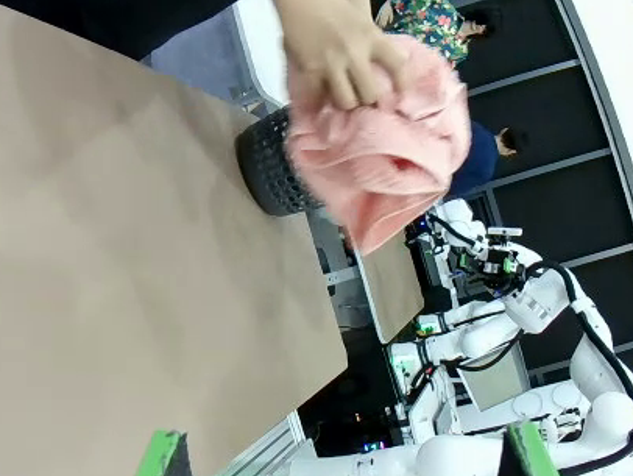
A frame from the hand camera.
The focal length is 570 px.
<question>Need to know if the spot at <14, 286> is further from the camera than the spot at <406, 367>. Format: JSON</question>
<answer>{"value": false}</answer>
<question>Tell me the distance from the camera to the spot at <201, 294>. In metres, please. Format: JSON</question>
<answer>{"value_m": 0.79}</answer>
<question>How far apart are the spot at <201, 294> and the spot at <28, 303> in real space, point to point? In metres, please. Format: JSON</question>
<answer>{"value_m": 0.32}</answer>
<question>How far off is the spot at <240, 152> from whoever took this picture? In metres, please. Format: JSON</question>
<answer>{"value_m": 1.06}</answer>
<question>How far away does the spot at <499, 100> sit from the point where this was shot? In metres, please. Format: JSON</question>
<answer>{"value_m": 4.72}</answer>
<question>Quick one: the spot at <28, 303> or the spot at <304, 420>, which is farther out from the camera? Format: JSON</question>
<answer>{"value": "spot at <304, 420>"}</answer>
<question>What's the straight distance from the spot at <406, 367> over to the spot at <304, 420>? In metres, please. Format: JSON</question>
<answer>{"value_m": 0.49}</answer>
